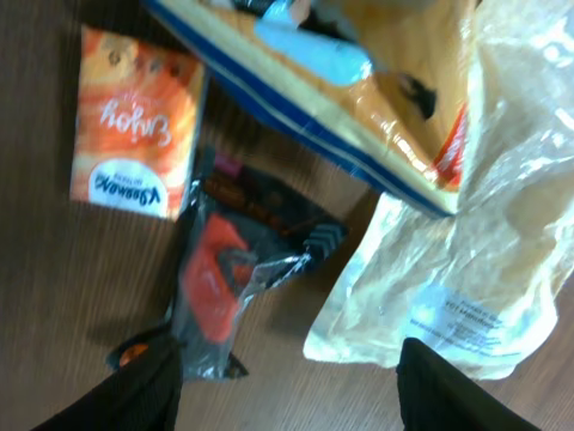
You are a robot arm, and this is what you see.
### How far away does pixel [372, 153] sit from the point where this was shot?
Around 14.9 centimetres

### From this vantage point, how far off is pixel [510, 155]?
Around 19.8 centimetres

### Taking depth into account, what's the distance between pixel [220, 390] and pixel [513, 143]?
Around 22.4 centimetres

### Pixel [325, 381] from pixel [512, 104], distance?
Around 19.4 centimetres

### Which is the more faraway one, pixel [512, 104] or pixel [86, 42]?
Pixel [512, 104]

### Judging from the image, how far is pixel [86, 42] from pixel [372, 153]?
Around 12.9 centimetres

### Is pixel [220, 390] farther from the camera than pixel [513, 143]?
Yes

